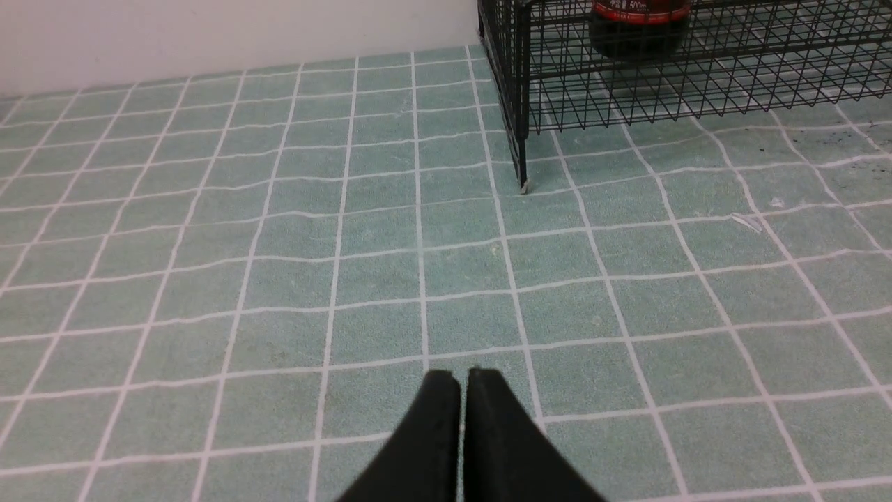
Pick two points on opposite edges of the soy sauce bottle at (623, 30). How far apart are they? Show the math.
Actual size ≈ 6.2 cm
Endpoints: (590, 30), (686, 30)
Size in the image = 686 − 590 = 96 px
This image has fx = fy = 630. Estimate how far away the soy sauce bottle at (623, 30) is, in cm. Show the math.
Distance = focal length × actual size ÷ size in the image = 630 × 6.2 ÷ 96 = 40.7 cm
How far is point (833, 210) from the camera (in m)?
0.361
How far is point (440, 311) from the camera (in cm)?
31.7
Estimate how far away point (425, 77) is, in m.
0.513
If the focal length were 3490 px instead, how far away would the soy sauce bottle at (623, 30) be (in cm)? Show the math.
Distance = focal length × actual size ÷ size in the image = 3490 × 6.2 ÷ 96 = 225.4 cm
